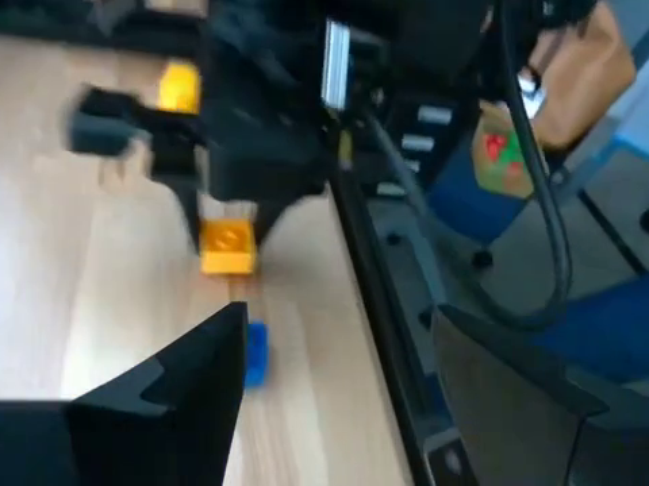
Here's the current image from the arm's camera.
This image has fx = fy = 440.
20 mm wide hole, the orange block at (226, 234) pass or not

No

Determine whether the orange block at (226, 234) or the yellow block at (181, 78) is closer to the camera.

The orange block

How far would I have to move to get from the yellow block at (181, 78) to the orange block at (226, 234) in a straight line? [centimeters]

Approximately 18 cm

